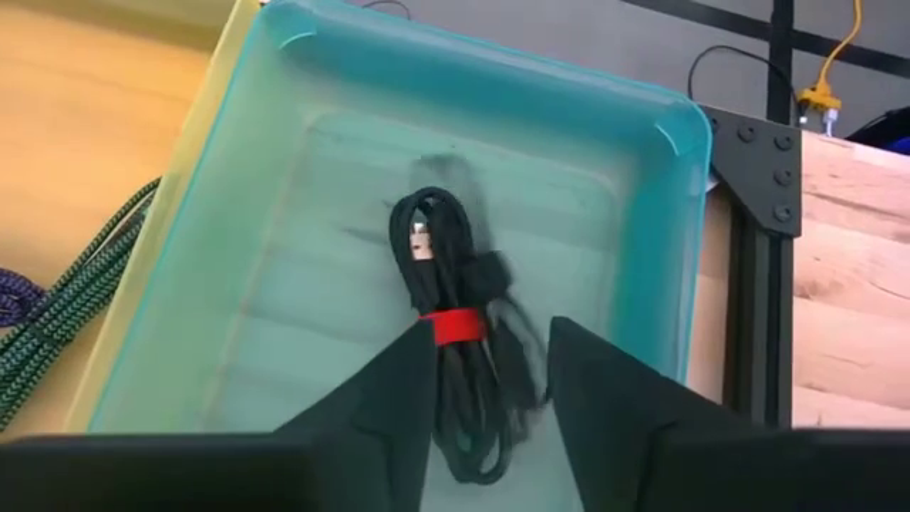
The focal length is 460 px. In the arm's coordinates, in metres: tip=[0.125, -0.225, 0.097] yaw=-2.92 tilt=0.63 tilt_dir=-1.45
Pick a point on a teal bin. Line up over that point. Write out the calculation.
Teal bin: pixel (380, 107)
Where the gripper would land: (461, 359)
Gap right in the picture ≈ -0.041 m
Gap up in the picture ≈ 0.128 m
Picture right, in the arm's axes = (cos(yaw), sin(yaw)) = (cos(-2.92), sin(-2.92)) = (-0.976, -0.220)
Picture up, in the arm's axes = (-sin(yaw), cos(yaw)) = (0.220, -0.976)
Move = gap right · picture right + gap up · picture up = -0.041 · (-0.976, -0.220) + 0.128 · (0.220, -0.976) = (0.068, -0.116) m
Goal = tip + move = (0.125, -0.225) + (0.068, -0.116) = (0.193, -0.341) m
Distance to move = √(0.068² + (-0.116)²) = 0.134 m
Lined up before the move (within 0.02 m)? 0.134 ≥ 0.02, so no
